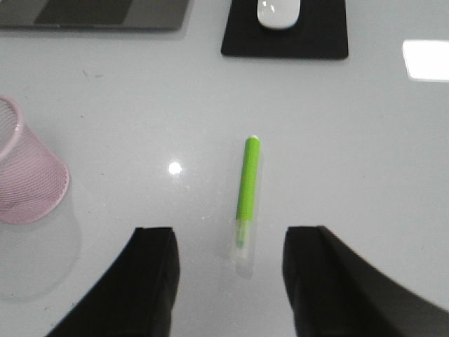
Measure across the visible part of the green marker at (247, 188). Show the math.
Physical size: about 12.0 cm
Edge pixels: (241, 252), (252, 136)
Apparent size = sqrt((252 - 241)^2 + (252 - 136)^2) = 117 px
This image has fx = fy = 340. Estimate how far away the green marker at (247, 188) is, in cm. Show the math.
Distance from the camera = focal length * physical size / apparent size = 340 * 12.0 / 117 = 34.9 cm
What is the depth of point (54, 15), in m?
0.510
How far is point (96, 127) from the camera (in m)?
0.403
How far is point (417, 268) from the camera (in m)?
0.296
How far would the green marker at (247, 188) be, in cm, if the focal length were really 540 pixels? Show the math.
Distance from the camera = focal length * physical size / apparent size = 540 * 12.0 / 117 = 55.4 cm
